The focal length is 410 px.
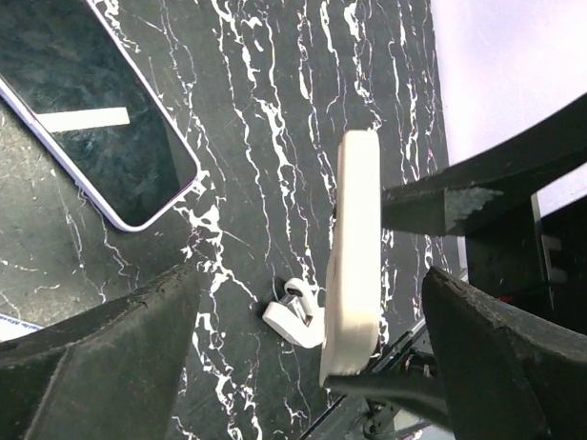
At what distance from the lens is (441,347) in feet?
0.400

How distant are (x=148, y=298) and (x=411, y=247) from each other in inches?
20.50

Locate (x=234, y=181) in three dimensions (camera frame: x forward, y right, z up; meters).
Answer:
(0.351, -0.049, 0.032)

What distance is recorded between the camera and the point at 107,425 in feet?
0.282

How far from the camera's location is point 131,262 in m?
0.286

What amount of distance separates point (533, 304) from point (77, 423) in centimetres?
16.9

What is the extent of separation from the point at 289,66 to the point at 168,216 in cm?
19.5

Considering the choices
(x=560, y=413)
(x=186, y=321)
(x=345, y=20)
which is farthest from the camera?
(x=345, y=20)

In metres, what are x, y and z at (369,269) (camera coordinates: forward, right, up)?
(0.117, 0.022, -0.014)

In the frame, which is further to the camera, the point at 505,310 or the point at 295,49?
the point at 295,49

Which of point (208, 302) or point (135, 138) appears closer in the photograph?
point (135, 138)

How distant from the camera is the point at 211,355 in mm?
333

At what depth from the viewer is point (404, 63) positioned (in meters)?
0.569

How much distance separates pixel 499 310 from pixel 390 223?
0.113 metres

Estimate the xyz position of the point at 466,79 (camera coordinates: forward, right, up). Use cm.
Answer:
(67.1, 28.9, 23.5)

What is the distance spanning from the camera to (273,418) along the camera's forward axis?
384 mm

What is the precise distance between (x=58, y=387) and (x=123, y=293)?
0.226m

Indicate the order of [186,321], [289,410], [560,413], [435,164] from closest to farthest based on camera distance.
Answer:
[560,413]
[186,321]
[289,410]
[435,164]

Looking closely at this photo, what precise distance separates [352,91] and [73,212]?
0.331 m

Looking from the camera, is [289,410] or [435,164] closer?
[289,410]

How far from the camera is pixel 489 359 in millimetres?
89

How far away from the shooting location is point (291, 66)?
402 millimetres

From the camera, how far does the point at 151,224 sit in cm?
29.7
